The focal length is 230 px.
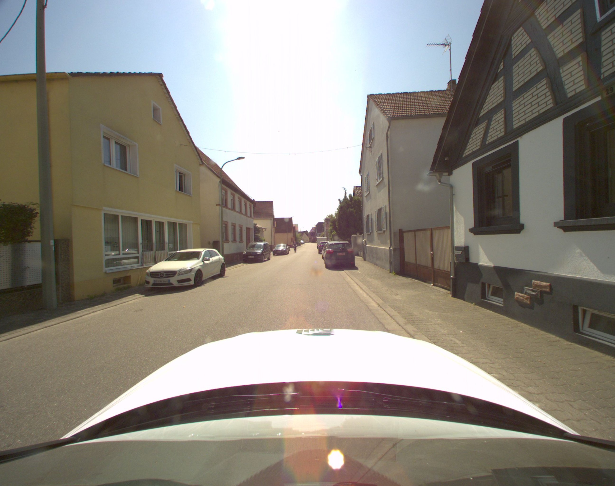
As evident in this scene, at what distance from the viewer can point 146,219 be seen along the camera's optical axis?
1026 cm

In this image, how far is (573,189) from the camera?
3164mm

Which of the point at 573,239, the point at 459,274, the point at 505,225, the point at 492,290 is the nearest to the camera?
the point at 573,239

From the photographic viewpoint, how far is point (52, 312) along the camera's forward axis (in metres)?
5.77

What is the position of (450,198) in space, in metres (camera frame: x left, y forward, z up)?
(-3.50, 5.80, 1.08)

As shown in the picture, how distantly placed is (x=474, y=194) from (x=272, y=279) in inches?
291

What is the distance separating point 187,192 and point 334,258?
9.35 m

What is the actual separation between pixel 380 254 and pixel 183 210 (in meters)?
11.0

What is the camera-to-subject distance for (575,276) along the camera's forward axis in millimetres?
3150

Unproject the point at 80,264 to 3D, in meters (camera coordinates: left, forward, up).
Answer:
(7.13, 7.09, -0.69)

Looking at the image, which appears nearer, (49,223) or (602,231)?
(602,231)

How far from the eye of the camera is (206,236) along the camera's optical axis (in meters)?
17.9

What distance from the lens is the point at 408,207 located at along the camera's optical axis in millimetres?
9876

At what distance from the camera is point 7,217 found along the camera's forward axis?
5550 millimetres

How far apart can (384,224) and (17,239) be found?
12.3 metres

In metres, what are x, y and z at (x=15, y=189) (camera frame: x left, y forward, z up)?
(9.00, 6.98, 1.57)

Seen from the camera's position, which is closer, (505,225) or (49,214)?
(505,225)

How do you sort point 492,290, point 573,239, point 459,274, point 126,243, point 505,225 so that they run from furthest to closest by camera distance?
point 126,243 → point 459,274 → point 492,290 → point 505,225 → point 573,239

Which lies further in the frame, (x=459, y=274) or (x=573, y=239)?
(x=459, y=274)

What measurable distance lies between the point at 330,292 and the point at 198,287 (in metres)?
4.97

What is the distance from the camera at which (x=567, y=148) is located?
10.6ft

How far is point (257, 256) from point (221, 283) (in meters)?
10.3

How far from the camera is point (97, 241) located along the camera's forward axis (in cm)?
767
